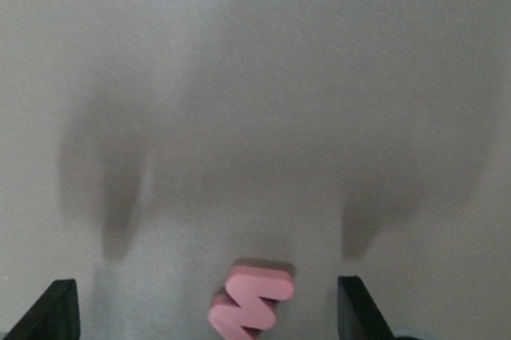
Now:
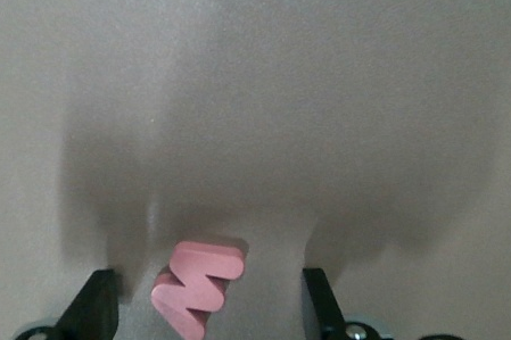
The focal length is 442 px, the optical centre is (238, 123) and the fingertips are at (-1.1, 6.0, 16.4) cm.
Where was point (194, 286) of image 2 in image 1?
[248, 307]
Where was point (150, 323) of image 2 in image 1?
out of view
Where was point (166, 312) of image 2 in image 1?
[223, 330]
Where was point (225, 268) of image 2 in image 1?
[276, 290]
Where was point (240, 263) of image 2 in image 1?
[290, 285]
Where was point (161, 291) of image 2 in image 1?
[218, 311]
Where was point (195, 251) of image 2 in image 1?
[249, 276]
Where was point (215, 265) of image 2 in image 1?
[267, 288]
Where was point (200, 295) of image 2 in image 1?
[254, 314]
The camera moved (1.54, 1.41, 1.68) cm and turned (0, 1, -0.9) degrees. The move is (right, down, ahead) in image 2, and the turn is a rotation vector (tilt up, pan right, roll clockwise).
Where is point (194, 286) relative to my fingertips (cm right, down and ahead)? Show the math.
Same point in image 1: (248, 307)
Lens distortion: small
Without the rotation = (248, 307) rotated by (0, -1, 0.9) degrees = (237, 307)
Shift in x = 237 - 194 = 43 px
Pixels from centre = 237 - 238 = -1 px
Depth = (focal length · move right - pixels from centre · move ahead) / shift = (442 · 1.54 - (-1) · 1.68) / 43 = (680.68 - (-1.68)) / 43 = 682.36 / 43 = 15.9 cm
Right of the camera = (x - centre x) · depth / focal length = (194 - 238) · 15.9 / 442 = -1.6 cm
Down from the camera = (y - centre y) · depth / focal length = (286 - 123) · 15.9 / 442 = 5.9 cm
From the fingertips = (right, down, depth) - fingertips = (-1.6, 5.9, 15.9) - (-1.1, 6.0, 16.4) = (-0.5, -0.1, -0.5) cm
Is that point where the fingertips would close? yes
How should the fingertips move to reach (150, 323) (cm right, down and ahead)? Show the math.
Same point in image 1: out of view, so can't triangulate
Depth by eye ≈ 16.3 cm
Right of the camera = (x - centre x) · depth / focal length = (150 - 238) · 16.3 / 442 = -3.2 cm
Down from the camera = (y - centre y) · depth / focal length = (323 - 123) · 16.3 / 442 = 7.4 cm
From the fingertips = (right, down, depth) - fingertips = (-3.2, 7.4, 16.3) - (-1.1, 6.0, 16.4) = (-2.1, 1.4, -0.1) cm
Is that point where the fingertips would close? maybe
